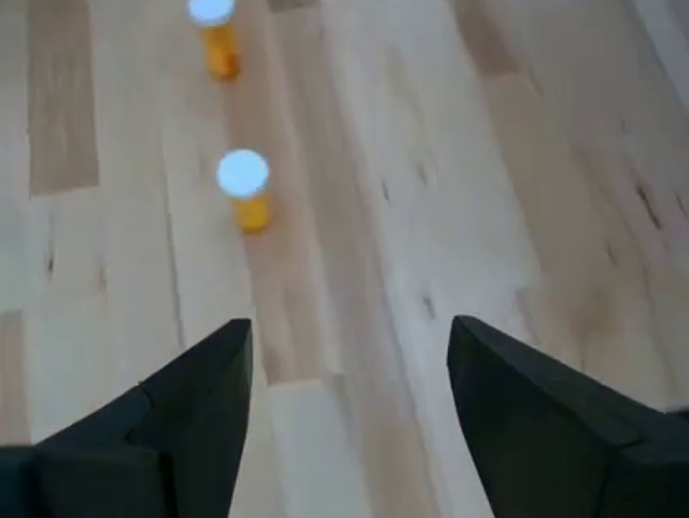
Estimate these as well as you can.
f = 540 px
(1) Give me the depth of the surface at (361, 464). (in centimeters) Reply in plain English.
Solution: The depth of the surface at (361, 464) is 29.4 cm.
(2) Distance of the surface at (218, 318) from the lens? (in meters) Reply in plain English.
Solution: Looking through the camera, the surface at (218, 318) is about 0.315 m away.
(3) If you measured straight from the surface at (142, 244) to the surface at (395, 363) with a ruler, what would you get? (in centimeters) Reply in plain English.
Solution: The real-world distance between the surface at (142, 244) and the surface at (395, 363) is approximately 17.0 cm.
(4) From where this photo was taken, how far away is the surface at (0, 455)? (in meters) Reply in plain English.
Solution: The depth of the surface at (0, 455) is 0.034 m.
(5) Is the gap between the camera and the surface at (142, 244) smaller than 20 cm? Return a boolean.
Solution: False
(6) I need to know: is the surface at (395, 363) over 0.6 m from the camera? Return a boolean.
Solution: False
